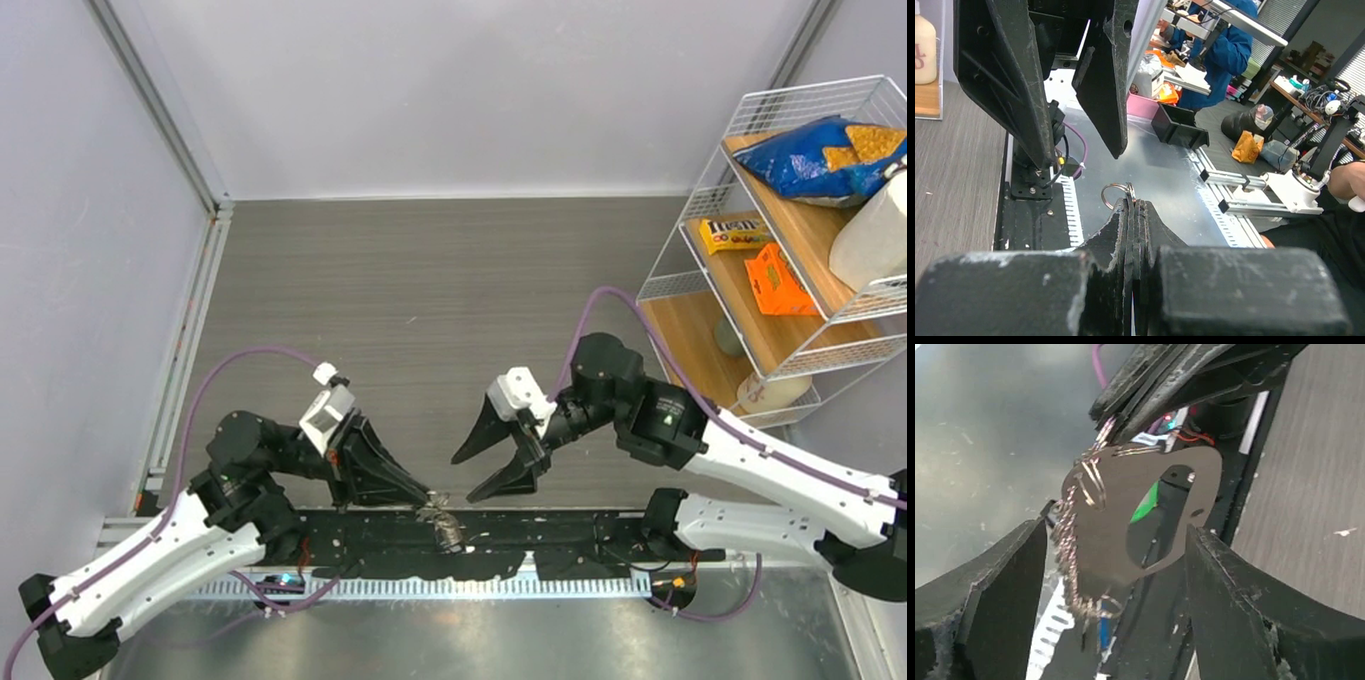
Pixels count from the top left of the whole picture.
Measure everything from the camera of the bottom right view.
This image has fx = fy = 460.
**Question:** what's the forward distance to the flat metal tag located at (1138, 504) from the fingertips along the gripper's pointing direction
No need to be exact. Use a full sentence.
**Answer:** Along the tool axis, the flat metal tag located at (1138, 504) sits beyond the tool tip by 3 cm.

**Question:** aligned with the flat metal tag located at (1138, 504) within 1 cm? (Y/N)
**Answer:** N

